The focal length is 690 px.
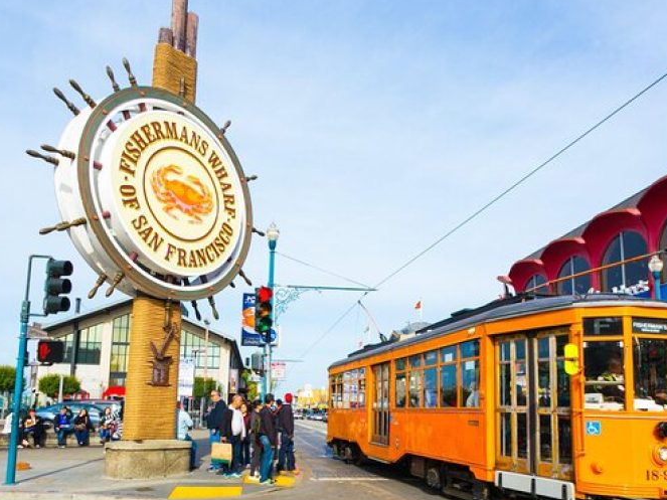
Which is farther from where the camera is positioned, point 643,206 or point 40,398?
point 40,398

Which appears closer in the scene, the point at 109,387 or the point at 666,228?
the point at 666,228

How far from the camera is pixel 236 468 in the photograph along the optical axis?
14525mm

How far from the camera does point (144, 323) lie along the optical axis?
13804 mm

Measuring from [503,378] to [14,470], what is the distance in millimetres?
8565

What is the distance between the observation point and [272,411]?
13.7 m

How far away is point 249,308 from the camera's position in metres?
20.3

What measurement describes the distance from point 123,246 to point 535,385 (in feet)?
26.9

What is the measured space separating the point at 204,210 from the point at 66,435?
12.4 metres

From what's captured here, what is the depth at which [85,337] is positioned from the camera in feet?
193

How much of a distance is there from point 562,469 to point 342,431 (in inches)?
421

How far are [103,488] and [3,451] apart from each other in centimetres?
1052

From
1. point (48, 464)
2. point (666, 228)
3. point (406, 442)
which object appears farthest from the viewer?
point (666, 228)

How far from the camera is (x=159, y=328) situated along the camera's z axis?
14.0m

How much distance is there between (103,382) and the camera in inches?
2289

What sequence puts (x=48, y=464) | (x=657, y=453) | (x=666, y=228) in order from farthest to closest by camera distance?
(x=666, y=228) > (x=48, y=464) > (x=657, y=453)

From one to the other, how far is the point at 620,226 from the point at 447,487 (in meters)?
20.8

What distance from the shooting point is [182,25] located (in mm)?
15699

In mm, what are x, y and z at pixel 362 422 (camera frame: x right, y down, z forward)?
(701, 4153, 16576)

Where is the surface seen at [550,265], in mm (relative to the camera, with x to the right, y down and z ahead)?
(10829, 761, 34726)

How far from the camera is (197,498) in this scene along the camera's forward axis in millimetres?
11346

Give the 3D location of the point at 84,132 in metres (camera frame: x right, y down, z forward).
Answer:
(-4.67, -2.20, 12.80)
